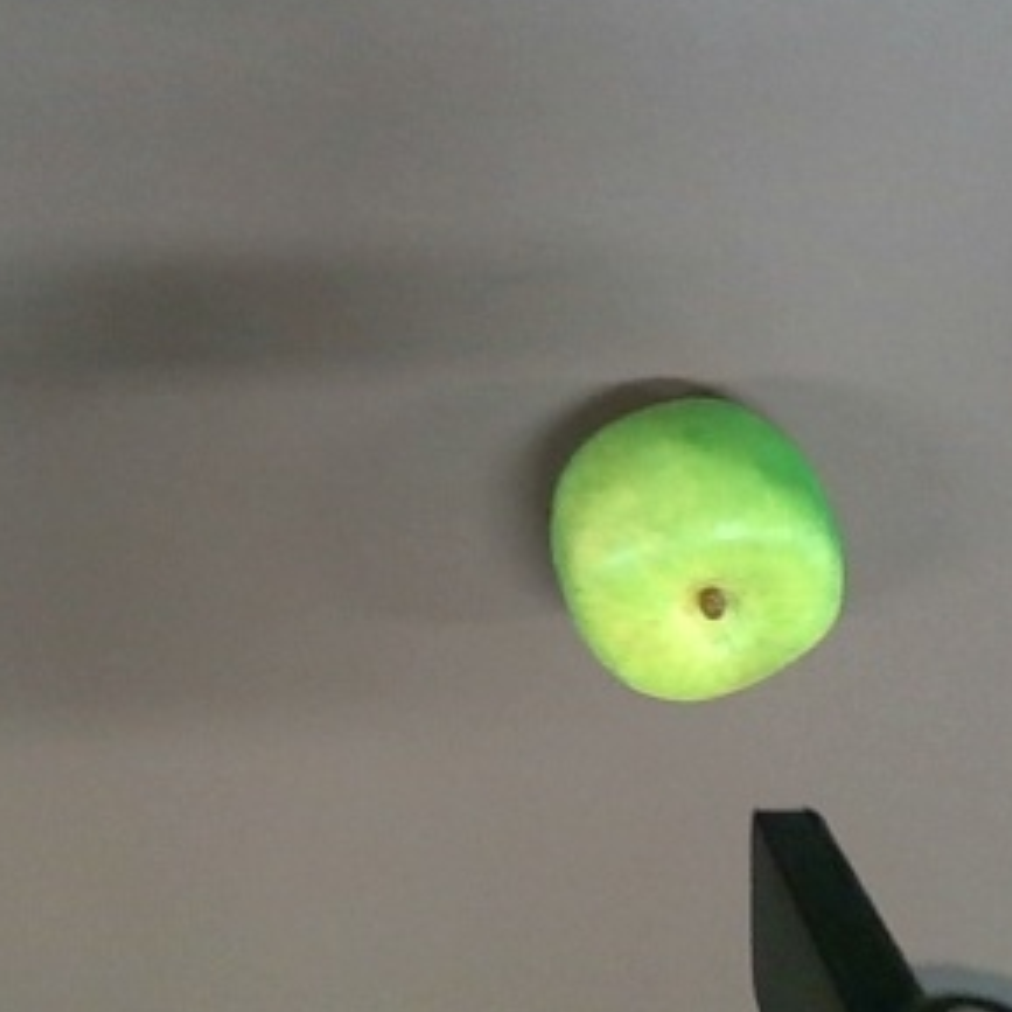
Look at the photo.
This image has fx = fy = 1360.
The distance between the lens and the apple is 35.2 centimetres.
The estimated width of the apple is 7.3 centimetres.
